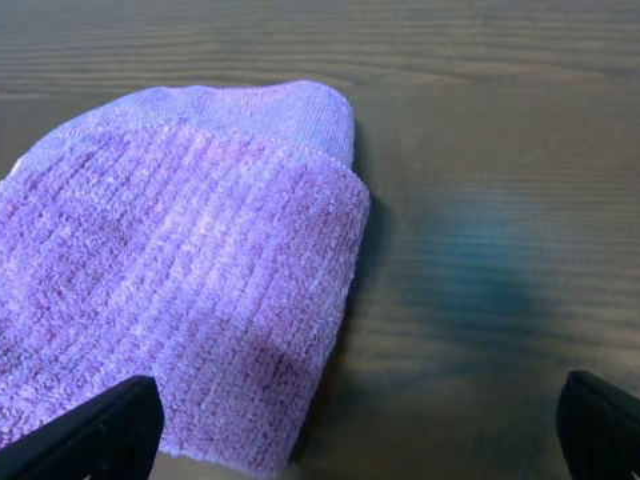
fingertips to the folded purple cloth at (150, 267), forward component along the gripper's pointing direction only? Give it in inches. around 2.7in
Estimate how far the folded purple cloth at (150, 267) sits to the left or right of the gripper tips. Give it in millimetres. 74mm left
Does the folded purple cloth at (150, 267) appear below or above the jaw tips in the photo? above
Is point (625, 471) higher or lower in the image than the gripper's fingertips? lower
